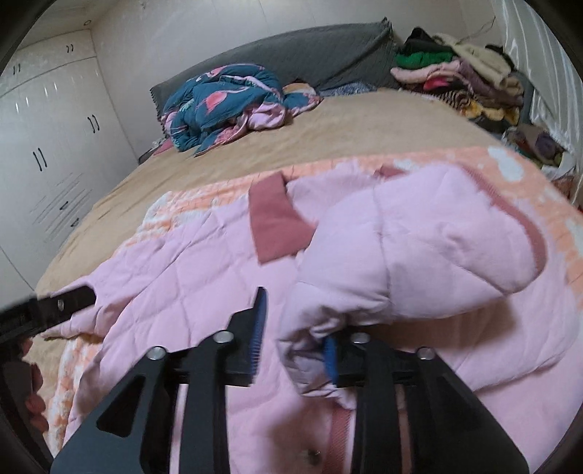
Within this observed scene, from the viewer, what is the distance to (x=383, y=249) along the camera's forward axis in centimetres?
8.5

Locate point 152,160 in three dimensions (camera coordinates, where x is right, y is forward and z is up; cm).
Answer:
(-97.9, 130.2, 56.6)

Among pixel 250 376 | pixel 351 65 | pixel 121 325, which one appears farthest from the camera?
pixel 351 65

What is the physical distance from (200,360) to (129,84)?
2.87 metres

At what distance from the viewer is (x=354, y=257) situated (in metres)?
0.09

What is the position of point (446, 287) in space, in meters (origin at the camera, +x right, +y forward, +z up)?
(0.065, 0.076, -0.020)

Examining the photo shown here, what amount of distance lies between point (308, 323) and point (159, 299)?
0.708 ft

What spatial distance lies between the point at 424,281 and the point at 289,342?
6.2 cm

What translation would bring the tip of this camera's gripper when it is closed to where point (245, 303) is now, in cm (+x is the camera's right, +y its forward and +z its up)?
(-4.3, 7.2, -2.3)

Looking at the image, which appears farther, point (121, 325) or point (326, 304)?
point (121, 325)

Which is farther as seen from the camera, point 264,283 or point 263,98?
point 263,98

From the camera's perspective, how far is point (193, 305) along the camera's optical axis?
211 millimetres

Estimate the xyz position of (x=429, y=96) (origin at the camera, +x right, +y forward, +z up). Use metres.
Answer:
(0.840, 0.949, 0.870)

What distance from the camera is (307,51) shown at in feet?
4.08

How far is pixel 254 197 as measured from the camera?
1.008 feet

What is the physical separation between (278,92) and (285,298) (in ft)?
3.82

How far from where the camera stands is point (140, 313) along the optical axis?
0.21m

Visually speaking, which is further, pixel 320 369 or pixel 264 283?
pixel 264 283

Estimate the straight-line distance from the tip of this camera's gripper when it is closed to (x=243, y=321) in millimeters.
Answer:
46

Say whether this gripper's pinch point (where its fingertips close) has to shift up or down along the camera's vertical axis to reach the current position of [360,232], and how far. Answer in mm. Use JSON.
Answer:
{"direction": "up", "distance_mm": 40}

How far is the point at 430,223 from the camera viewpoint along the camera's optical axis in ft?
0.28

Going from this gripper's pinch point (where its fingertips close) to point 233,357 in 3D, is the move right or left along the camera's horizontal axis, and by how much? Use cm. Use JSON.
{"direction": "left", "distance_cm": 2.1}

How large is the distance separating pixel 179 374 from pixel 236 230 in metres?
0.23

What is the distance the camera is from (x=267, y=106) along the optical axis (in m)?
0.80

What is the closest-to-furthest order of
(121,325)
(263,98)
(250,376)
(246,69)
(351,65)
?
(250,376), (121,325), (263,98), (246,69), (351,65)

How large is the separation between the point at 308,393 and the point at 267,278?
13.3 centimetres

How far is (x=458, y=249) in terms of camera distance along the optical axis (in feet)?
0.25
